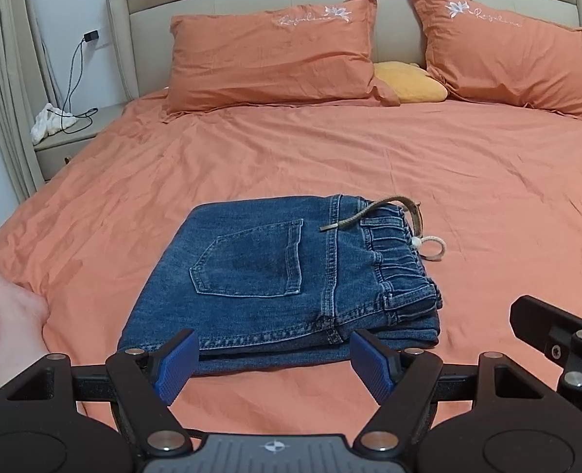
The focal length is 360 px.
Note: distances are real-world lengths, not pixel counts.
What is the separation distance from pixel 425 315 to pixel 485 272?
0.462 ft

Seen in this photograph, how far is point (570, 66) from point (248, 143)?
1.083 metres

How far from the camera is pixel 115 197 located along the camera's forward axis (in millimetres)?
620

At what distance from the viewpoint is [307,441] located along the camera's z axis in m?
0.060

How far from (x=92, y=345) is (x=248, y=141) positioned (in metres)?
0.534

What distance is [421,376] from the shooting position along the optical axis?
86 mm

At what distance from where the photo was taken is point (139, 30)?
116.8 centimetres

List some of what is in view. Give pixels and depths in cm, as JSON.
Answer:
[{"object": "orange bed", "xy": [491, 196], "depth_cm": 52.7}]

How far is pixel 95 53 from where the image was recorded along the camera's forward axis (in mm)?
1304

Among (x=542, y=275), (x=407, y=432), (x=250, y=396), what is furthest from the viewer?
(x=542, y=275)

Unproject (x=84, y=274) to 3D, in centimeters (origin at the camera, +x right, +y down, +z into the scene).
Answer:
(-28.9, 5.0, 45.2)

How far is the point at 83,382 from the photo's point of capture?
0.084 m

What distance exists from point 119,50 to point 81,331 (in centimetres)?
128.6

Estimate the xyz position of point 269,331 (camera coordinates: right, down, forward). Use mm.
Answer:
(-19, 82, 308)

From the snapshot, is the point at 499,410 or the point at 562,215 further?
the point at 562,215

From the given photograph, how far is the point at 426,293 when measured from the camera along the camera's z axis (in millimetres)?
299

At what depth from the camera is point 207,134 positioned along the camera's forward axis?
2.671 feet

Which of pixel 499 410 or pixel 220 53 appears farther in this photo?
pixel 220 53
